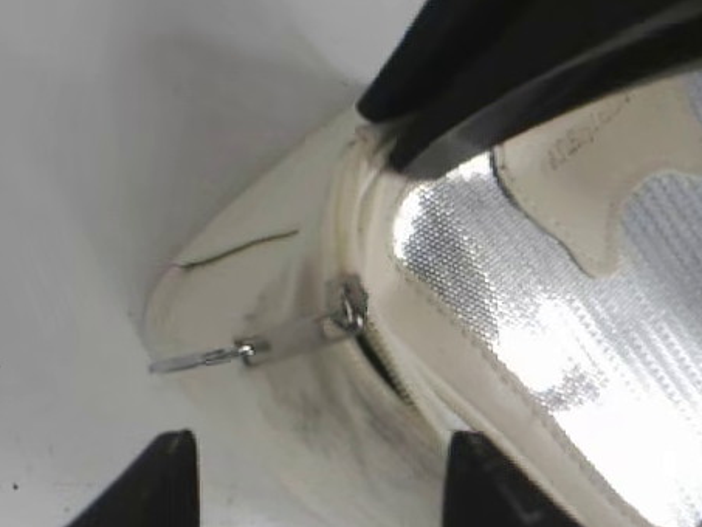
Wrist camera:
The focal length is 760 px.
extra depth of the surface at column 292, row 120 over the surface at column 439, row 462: 157 mm
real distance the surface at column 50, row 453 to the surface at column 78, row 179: 95 mm
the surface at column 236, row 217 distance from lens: 262 mm
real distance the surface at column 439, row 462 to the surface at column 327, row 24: 232 mm
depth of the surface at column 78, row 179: 268 mm
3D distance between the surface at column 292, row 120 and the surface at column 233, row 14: 49 mm
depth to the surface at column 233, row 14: 316 mm
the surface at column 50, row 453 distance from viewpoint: 246 mm
